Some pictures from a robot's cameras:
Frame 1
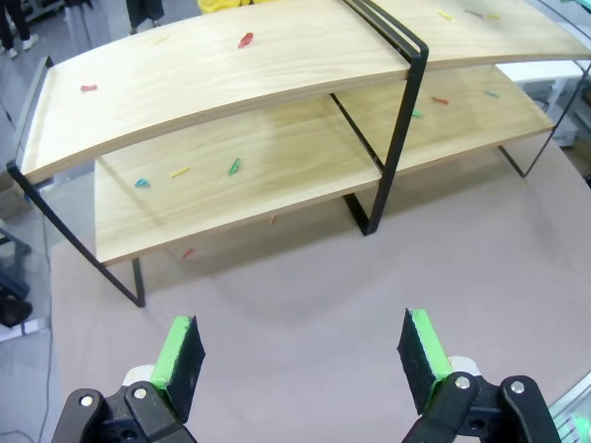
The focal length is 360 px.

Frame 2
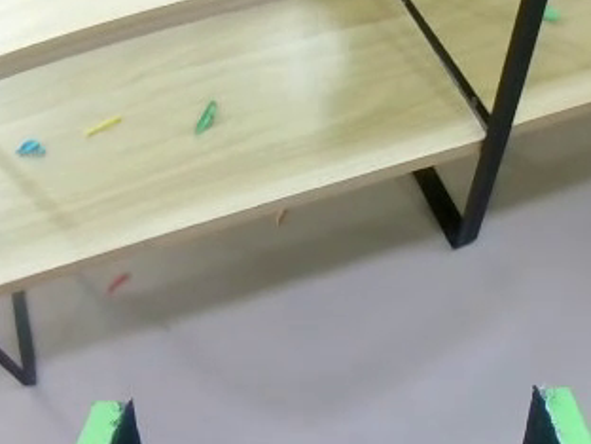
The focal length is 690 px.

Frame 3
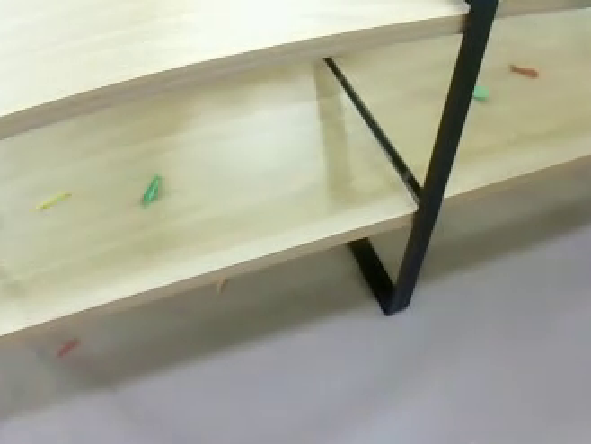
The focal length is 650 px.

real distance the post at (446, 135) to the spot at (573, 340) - 31.1cm.
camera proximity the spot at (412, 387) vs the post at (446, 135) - The post at (446, 135).
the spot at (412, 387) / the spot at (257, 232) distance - 21.8cm.
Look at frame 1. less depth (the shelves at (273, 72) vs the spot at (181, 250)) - The shelves at (273, 72).
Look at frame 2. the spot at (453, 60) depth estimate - 52.2cm.
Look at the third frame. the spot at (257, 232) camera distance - 47.8cm.
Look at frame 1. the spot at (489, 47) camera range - 36.7cm.
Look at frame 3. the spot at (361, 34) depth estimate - 33.7cm.
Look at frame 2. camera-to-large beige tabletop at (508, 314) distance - 58.0cm.
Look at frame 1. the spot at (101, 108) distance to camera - 30.6cm.
